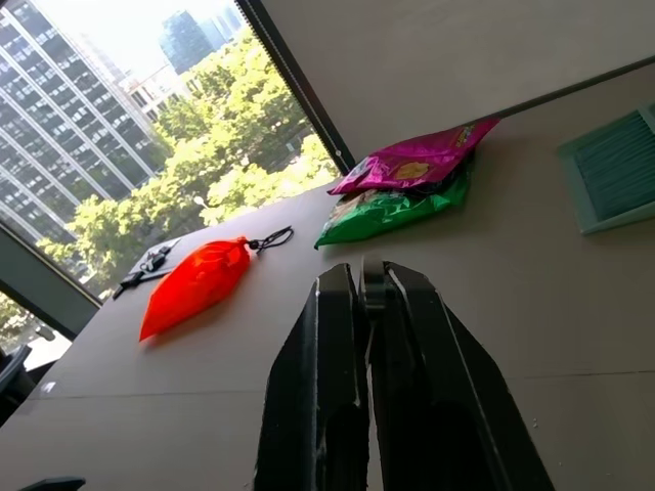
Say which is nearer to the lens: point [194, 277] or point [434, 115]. Point [194, 277] is closer to the camera.
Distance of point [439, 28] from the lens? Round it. Roughly 0.64 m.
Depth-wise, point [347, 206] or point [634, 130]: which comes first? The closer one is point [634, 130].
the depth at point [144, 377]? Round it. Around 0.55 m.
